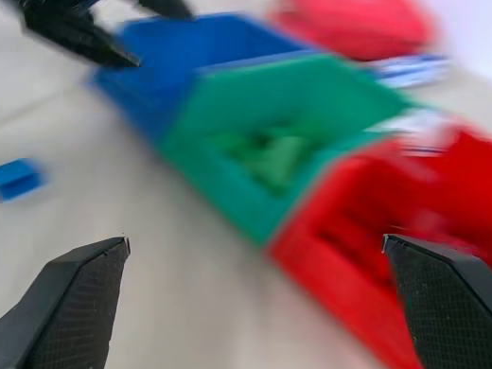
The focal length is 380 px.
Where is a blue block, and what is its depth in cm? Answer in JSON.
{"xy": [12, 180], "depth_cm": 25.3}
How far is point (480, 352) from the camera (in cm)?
6.4
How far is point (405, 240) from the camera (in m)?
0.094
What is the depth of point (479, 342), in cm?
6.4
